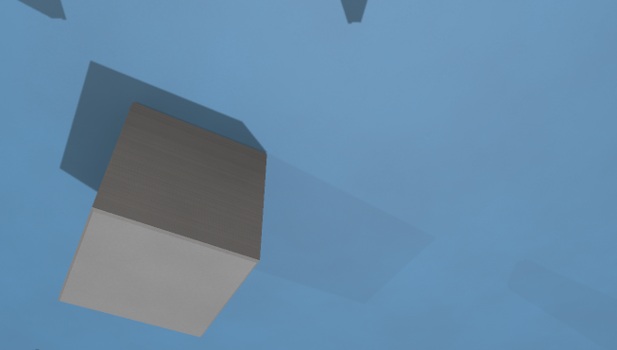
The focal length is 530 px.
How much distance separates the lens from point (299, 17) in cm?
18.0

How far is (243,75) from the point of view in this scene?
0.639ft

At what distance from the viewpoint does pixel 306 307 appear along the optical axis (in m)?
0.300

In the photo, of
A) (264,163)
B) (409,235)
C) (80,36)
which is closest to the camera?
(80,36)

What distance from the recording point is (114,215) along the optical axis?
16.3 centimetres

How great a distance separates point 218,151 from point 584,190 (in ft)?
0.528

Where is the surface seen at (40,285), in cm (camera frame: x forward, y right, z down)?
(28.3, -14.5, 6.0)

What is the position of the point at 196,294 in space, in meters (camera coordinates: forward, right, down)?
(0.192, -0.041, 0.044)

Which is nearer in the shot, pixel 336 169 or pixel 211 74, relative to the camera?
pixel 211 74

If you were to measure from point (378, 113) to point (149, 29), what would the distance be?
0.090 meters

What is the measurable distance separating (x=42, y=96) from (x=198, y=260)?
0.294 ft

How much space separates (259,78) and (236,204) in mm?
47

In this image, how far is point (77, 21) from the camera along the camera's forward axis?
17.9cm

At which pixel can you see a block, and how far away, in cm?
(170, 225), 17.1 cm

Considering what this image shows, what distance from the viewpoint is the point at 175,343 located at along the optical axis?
0.327 metres

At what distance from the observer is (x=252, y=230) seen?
0.615 feet

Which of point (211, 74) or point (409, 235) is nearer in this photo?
point (211, 74)

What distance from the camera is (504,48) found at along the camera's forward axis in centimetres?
18.9
